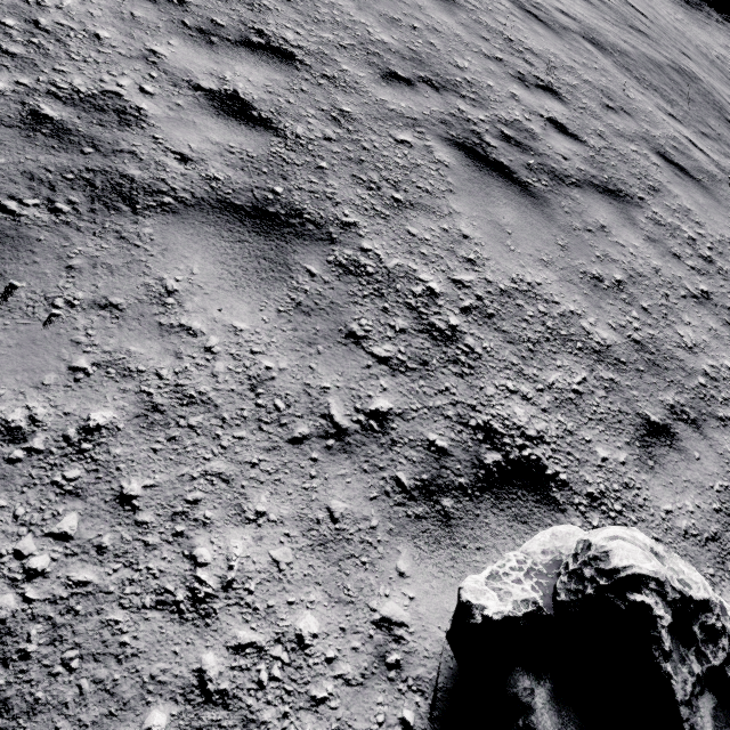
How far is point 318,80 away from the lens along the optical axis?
11.1 feet

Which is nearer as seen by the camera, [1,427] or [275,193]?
[1,427]

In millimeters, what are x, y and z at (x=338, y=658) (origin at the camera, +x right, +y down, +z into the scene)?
(-106, 1164, 1446)

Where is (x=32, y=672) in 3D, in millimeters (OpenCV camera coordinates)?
(-1084, 1002, 1189)

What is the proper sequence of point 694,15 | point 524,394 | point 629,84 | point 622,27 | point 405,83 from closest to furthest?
point 524,394 → point 405,83 → point 629,84 → point 622,27 → point 694,15

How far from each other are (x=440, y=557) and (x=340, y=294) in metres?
1.56

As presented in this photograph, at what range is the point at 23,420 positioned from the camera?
4.91 ft

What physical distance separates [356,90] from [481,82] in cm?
203

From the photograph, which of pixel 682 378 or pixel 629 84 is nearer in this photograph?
pixel 682 378

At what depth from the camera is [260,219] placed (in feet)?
7.82

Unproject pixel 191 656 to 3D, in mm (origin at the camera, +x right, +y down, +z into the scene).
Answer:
(-630, 1055, 1321)

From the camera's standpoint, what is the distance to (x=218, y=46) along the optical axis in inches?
123

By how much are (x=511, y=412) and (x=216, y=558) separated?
70.8 inches

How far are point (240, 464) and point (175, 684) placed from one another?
0.78 m

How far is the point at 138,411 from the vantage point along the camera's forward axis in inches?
64.7

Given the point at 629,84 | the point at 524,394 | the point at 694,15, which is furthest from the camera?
the point at 694,15

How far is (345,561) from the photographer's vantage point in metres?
1.62

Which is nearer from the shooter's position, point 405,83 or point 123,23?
point 123,23

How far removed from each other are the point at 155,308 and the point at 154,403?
52 cm

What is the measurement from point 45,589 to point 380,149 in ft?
11.5

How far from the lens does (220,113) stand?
8.98ft

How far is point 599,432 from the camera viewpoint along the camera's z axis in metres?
2.44

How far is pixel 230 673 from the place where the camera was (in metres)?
1.33
